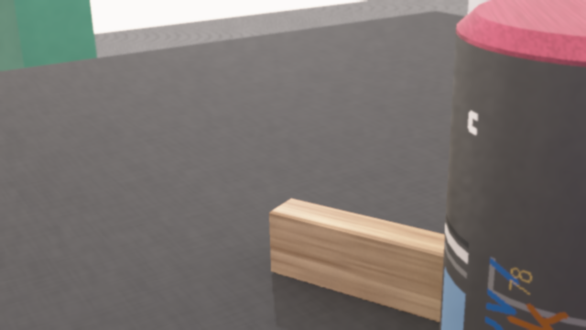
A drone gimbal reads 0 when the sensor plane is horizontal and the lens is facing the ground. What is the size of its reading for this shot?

approximately 69°

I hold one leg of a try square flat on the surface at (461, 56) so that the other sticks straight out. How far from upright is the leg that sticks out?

approximately 90°

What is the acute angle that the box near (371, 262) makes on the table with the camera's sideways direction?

approximately 33°

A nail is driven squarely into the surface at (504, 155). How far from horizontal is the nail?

approximately 0°

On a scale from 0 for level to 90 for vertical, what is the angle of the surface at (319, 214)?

approximately 0°

